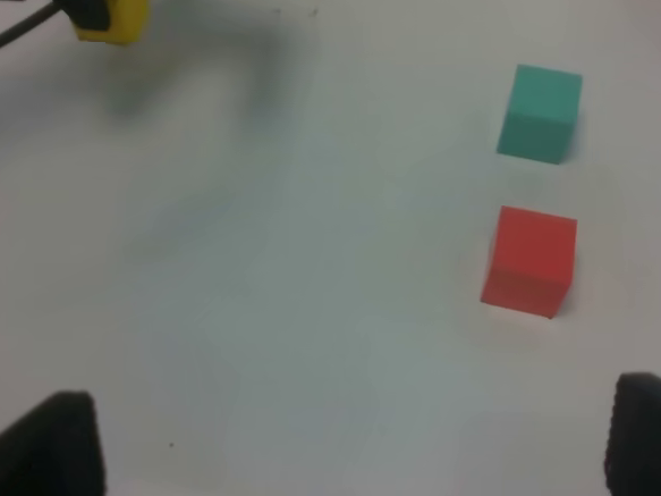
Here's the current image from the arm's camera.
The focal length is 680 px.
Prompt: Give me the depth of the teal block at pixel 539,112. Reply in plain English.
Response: Around 0.408 m.

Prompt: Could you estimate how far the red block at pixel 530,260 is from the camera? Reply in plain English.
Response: Approximately 0.351 m.

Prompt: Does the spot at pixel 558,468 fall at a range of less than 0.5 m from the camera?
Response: Yes.

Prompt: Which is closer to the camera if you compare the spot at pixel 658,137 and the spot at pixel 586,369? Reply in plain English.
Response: The spot at pixel 586,369, by the look of it.

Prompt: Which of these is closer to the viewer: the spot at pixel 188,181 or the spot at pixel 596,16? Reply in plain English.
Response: The spot at pixel 188,181 is in front.

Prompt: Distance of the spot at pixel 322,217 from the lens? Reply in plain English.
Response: It's roughly 0.410 m from the lens.

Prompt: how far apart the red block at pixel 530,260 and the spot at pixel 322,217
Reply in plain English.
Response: Estimated: 0.124 m.

